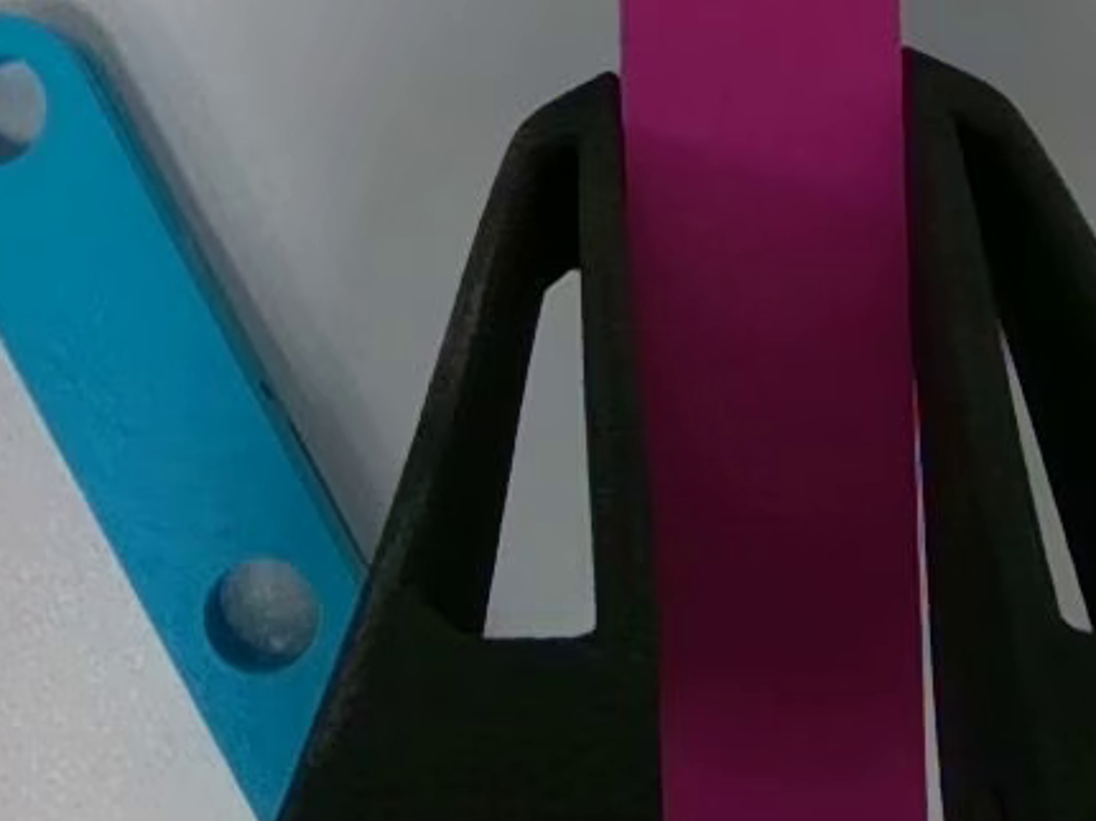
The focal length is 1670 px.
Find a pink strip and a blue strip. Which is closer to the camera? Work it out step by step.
Pink strip: pixel (760, 98), depth ≈ 12.2 cm
Blue strip: pixel (123, 353), depth ≈ 14.5 cm
Comparison: 12.2 < 14.5
Closer: pink strip
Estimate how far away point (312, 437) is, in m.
0.150
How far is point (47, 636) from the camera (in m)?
0.151
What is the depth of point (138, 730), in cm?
15.0
